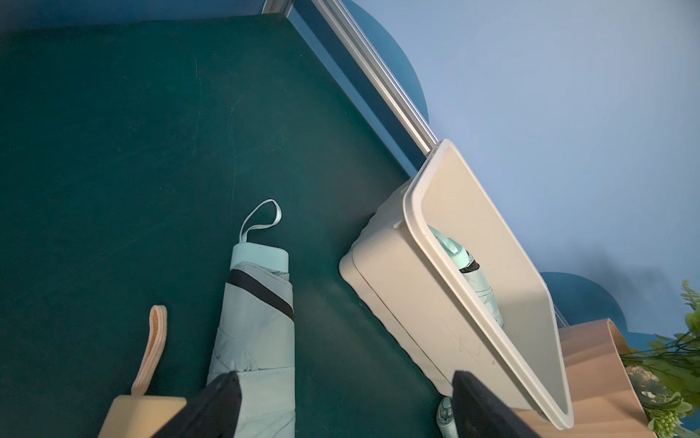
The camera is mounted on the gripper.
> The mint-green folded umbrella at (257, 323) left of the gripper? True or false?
True.
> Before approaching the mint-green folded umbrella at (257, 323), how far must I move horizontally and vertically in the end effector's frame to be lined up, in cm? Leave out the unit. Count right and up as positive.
-6.9, -5.8
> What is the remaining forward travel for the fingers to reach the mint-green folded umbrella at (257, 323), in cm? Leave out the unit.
7.8
